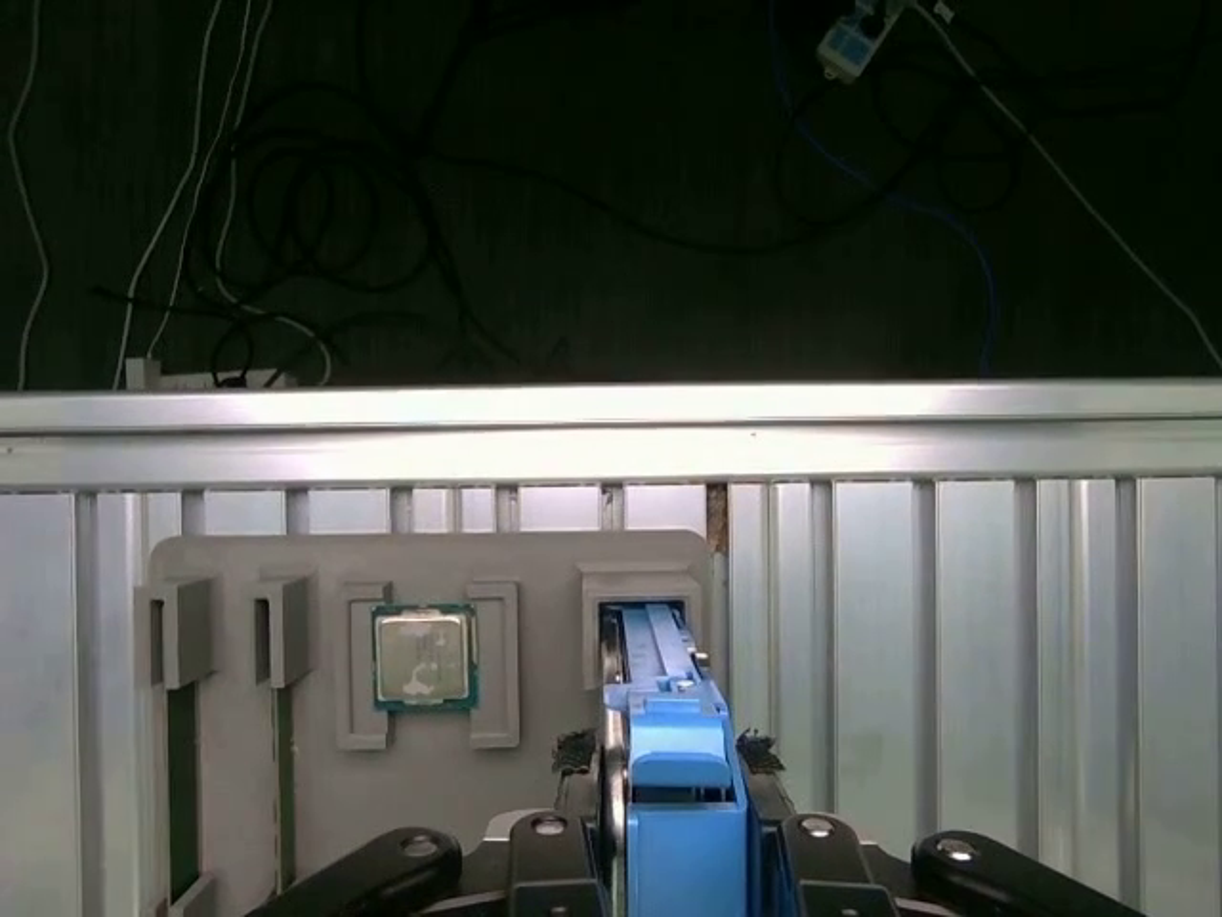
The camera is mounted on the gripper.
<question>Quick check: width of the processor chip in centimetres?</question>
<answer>3.6 centimetres</answer>
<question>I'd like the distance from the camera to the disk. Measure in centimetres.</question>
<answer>13.2 centimetres</answer>
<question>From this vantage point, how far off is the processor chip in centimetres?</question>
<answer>26.6 centimetres</answer>
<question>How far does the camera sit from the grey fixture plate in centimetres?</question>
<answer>27.8 centimetres</answer>
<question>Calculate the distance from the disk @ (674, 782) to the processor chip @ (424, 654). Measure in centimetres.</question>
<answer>15.5 centimetres</answer>
